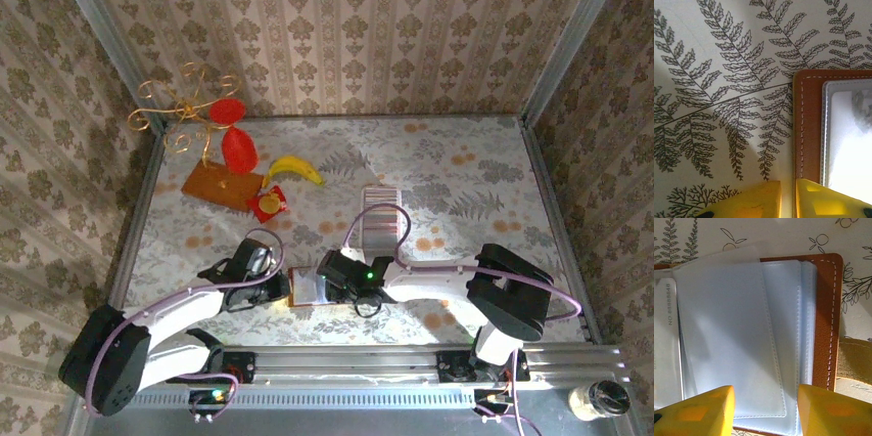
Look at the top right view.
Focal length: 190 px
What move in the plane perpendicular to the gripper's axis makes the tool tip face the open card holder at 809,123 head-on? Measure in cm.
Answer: 1.0 cm right and 3.0 cm up in the end effector's frame.
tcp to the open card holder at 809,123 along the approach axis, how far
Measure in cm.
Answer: I'd say 1.1 cm.
